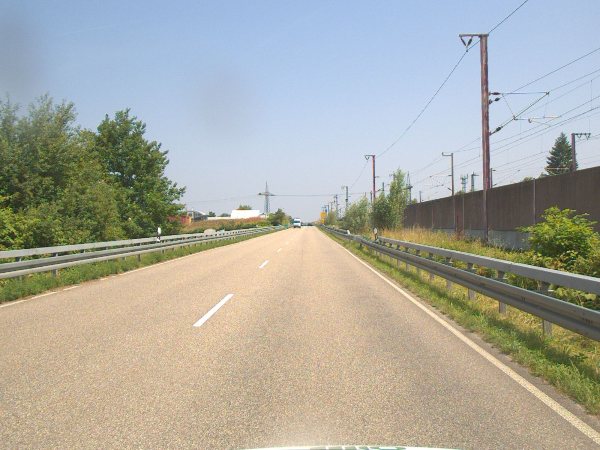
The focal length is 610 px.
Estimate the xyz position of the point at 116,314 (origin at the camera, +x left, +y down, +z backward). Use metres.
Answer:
(3.11, 1.44, -10.43)

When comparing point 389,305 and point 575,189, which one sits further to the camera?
point 575,189

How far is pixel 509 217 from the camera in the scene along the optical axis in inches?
1186

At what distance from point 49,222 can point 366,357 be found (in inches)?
683

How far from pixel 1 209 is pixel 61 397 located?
1675cm

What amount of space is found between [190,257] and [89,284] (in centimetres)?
1151

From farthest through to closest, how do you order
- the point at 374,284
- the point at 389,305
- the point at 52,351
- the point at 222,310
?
the point at 374,284
the point at 389,305
the point at 222,310
the point at 52,351

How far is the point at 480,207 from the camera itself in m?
35.2

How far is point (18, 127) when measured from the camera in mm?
23125

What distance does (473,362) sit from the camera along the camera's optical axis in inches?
266

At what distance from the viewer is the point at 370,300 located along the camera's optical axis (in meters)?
12.3

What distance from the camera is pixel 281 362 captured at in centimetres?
670

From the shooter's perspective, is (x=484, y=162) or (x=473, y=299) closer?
(x=473, y=299)

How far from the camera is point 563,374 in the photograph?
5.91 metres

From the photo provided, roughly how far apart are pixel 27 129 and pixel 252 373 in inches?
744

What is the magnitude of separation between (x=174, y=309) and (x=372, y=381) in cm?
582

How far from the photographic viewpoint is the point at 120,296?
1300cm

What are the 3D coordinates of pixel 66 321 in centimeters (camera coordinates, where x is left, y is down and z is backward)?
(366, 144, -970)

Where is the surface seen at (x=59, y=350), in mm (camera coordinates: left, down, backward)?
(2935, 1464, -7541)

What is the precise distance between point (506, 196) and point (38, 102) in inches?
861

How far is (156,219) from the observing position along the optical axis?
1434 inches

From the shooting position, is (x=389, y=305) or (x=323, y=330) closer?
(x=323, y=330)

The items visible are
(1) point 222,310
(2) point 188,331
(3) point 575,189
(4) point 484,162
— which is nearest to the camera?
(2) point 188,331
